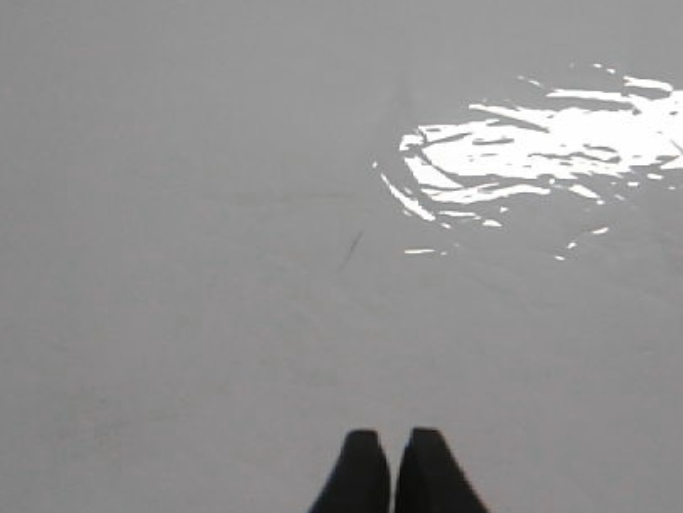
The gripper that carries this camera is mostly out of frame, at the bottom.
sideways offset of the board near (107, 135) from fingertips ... 4.1 inches left
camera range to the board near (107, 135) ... 12.2 inches
